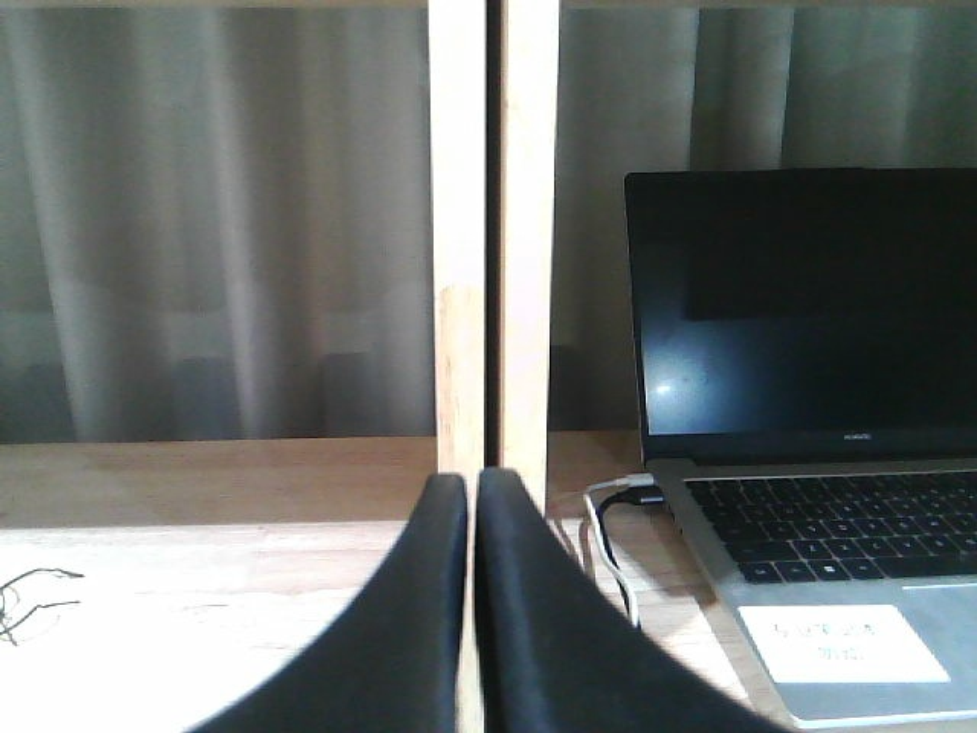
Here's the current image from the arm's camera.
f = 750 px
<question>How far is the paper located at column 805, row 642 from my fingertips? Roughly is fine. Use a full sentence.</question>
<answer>Distance from the claw tips to the paper located at column 805, row 642 is estimated at 31 cm.</answer>
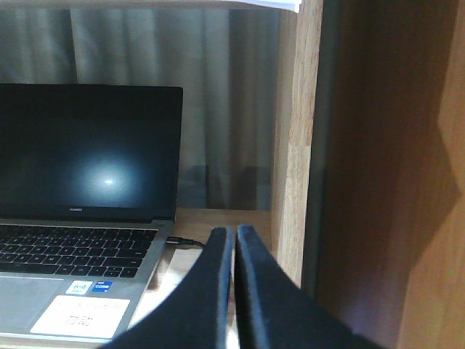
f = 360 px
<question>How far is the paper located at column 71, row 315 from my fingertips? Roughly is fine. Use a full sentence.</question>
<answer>Distance from the claw tips to the paper located at column 71, row 315 is estimated at 31 cm.</answer>
